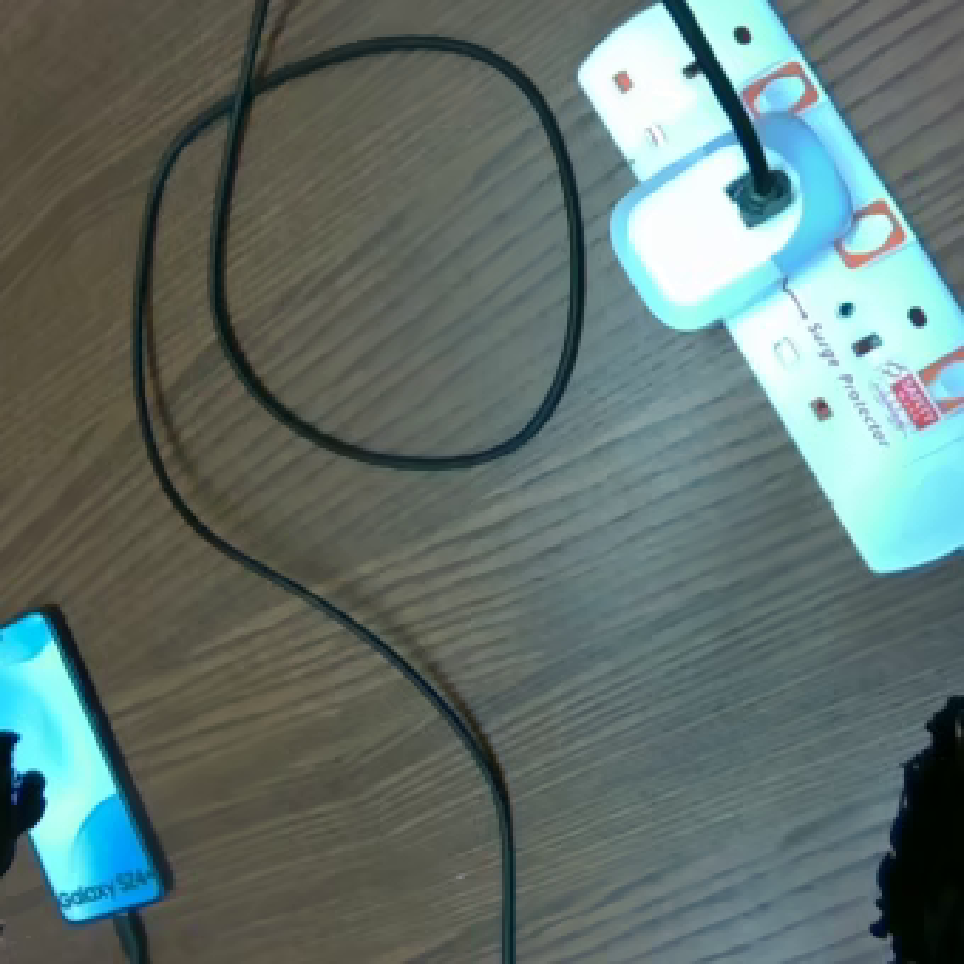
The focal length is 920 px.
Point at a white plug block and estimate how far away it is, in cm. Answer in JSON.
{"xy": [920, 443], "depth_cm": 29.3}
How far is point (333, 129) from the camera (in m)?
0.385
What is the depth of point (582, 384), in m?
0.358
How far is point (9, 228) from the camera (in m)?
0.454
